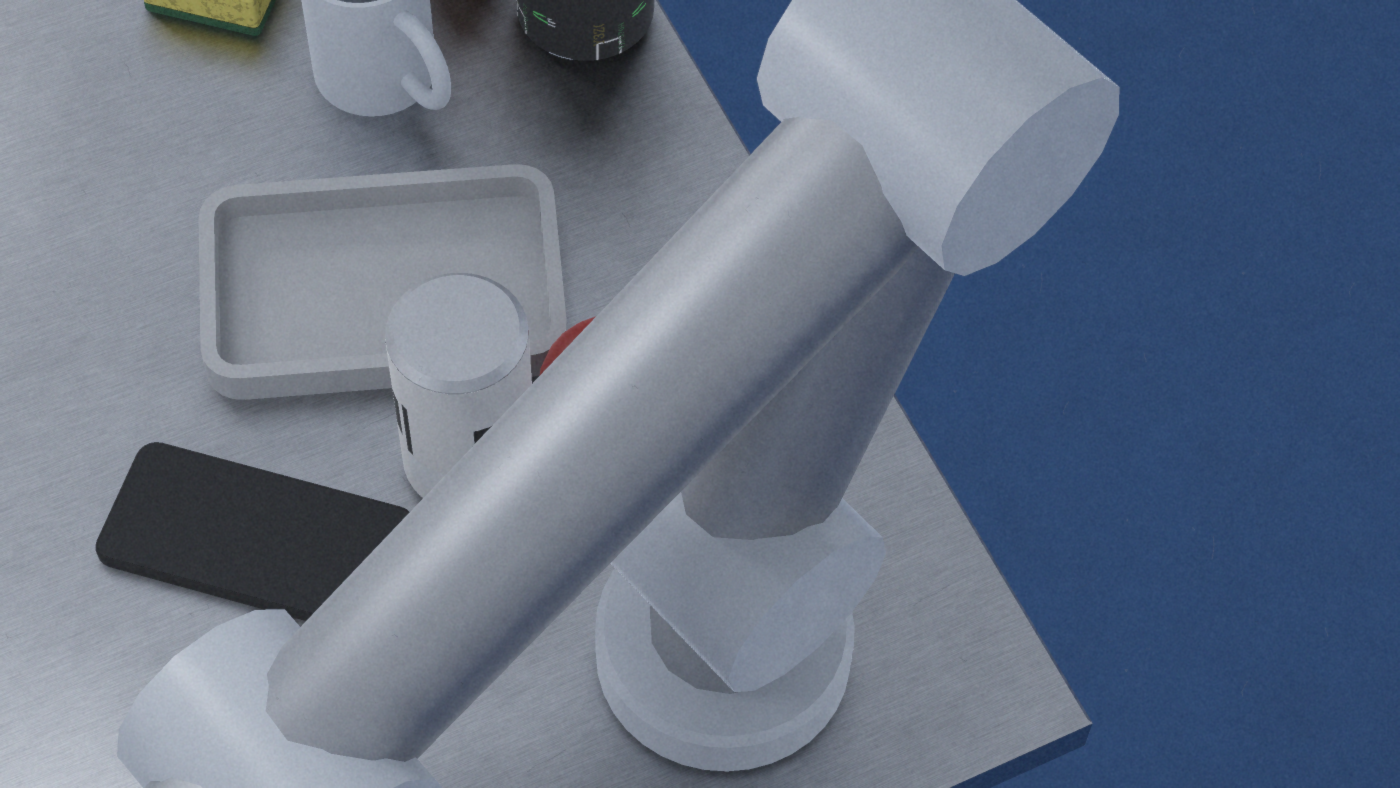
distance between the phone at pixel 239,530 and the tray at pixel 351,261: 0.17 metres.
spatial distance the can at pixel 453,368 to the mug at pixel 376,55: 0.25 metres.
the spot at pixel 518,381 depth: 1.24 metres.
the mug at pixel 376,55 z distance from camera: 1.40 metres.
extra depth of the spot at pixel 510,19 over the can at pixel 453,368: 0.26 metres.
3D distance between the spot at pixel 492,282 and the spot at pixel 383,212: 0.18 metres.
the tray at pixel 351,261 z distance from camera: 1.39 metres.
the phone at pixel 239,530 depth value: 1.30 metres.
